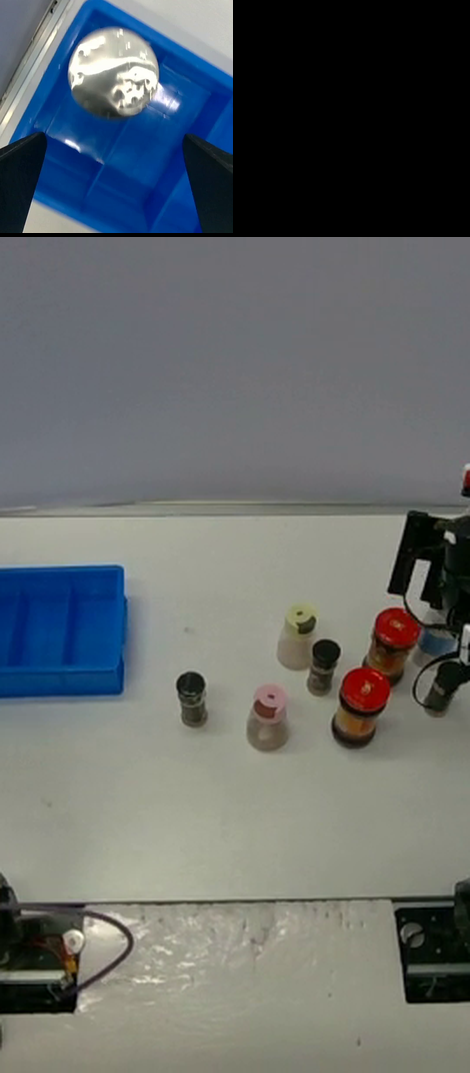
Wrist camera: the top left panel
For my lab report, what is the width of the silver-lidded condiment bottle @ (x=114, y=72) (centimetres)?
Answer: Something like 5.6 cm.
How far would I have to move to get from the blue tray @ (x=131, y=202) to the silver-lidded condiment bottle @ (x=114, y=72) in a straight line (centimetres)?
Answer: Best guess: 22.0 cm.
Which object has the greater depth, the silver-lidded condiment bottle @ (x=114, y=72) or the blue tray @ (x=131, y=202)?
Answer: It's the blue tray.
